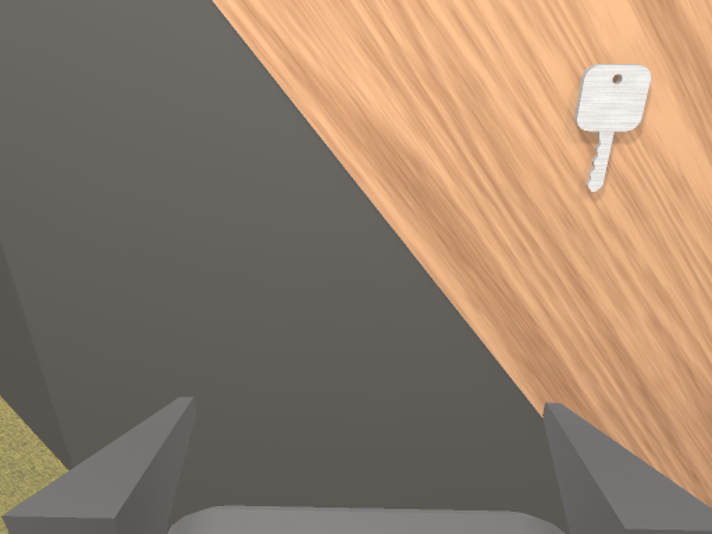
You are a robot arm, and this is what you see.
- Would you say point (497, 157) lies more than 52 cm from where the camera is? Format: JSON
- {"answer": false}
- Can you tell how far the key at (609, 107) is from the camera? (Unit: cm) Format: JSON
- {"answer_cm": 24.2}
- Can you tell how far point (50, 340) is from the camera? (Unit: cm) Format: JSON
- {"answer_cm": 31.5}
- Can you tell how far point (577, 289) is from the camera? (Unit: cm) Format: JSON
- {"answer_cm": 28.8}
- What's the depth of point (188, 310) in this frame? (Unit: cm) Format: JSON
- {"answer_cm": 30.3}
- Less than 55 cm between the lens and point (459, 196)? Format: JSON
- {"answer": true}
